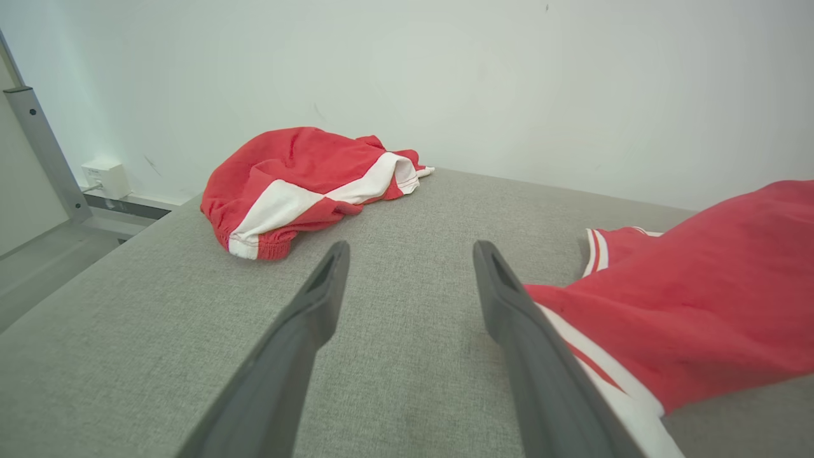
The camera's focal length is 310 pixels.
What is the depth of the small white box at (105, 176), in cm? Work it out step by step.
Actual span ≈ 10.0 cm
Endpoints: (100, 160), (113, 198)
Span in pixels = √((113 − 100)² + (198 − 160)²) = 40 px
Distance = focal length × actual span / span in pixels = 310 × 10.0 / 40 = 77.5 cm
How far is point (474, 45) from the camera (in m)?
0.540
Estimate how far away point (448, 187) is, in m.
0.404
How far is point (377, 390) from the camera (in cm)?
18.6
